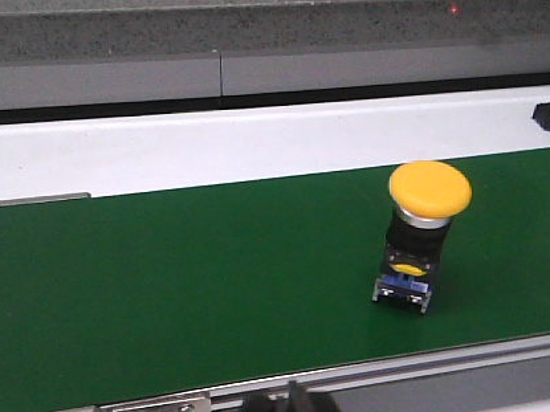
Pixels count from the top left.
Out of the black connector at (549, 114) and the yellow button at (431, 190), closest to the camera is the yellow button.
The estimated width of the yellow button at (431, 190) is 3.7 cm.
